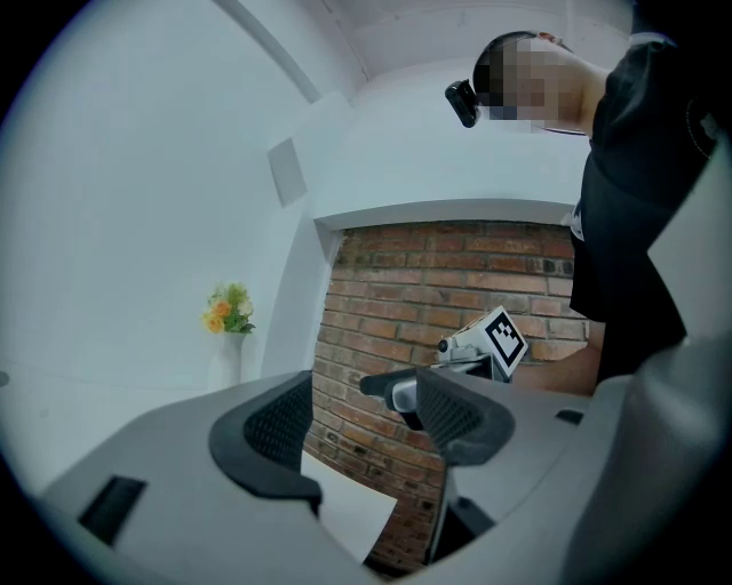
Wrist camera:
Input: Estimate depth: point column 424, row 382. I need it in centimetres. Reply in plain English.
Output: In this image, the depth of point column 424, row 382 is roughly 8.2 cm.
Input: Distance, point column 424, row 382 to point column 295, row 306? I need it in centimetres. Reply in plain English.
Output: Point column 424, row 382 and point column 295, row 306 sit about 52.2 cm from each other.
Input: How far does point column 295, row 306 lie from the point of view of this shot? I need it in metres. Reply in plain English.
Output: Along the camera's viewing axis, point column 295, row 306 is 0.537 m out.
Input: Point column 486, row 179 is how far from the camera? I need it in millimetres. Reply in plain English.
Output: The z-distance from the camera to point column 486, row 179 is 333 mm.
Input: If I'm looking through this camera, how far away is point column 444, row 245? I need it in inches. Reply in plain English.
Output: The camera is separated from point column 444, row 245 by 19.1 in.
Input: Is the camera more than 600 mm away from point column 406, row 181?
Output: No
